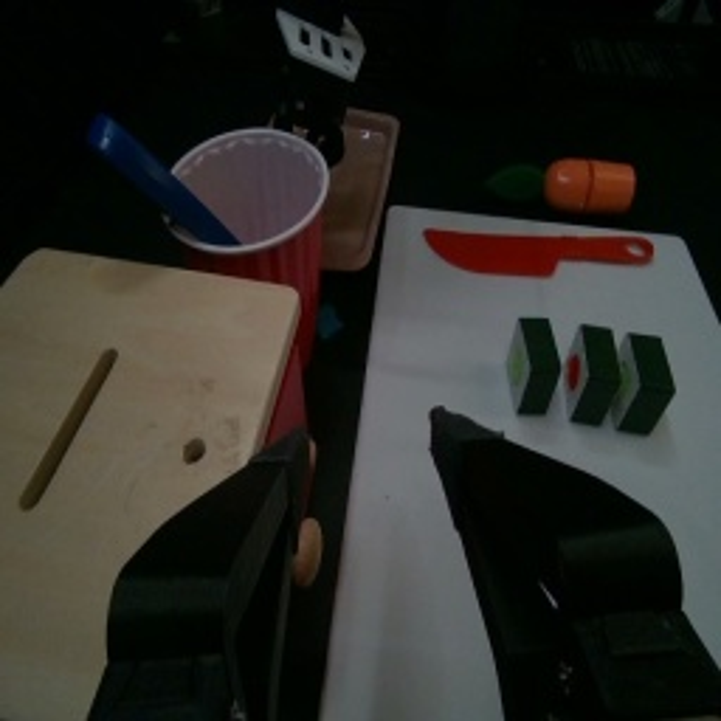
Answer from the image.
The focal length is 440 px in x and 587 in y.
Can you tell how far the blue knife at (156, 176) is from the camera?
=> It's 7.5 in away.
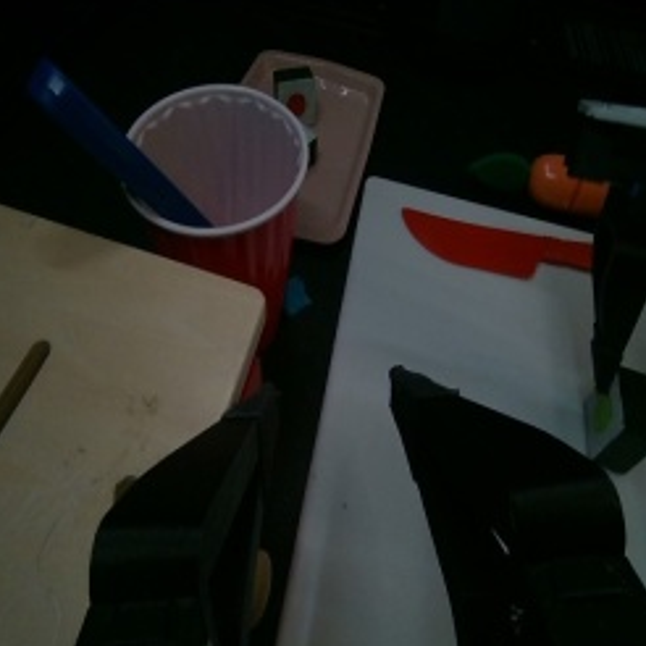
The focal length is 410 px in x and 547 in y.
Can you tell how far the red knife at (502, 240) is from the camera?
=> It's 12.8 in away.
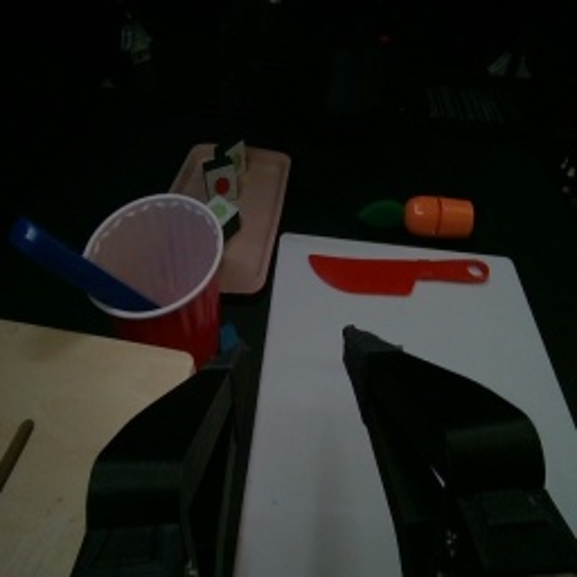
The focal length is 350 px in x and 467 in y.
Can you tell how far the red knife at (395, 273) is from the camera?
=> It's 14.2 in away.
